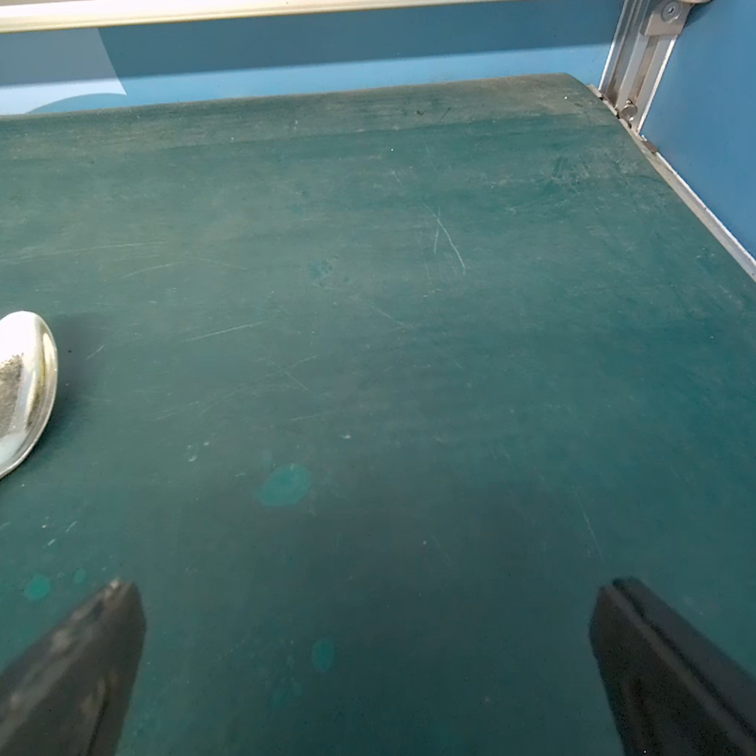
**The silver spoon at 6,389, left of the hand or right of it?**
Left.

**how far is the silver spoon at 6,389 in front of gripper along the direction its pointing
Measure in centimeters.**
11.2 cm.

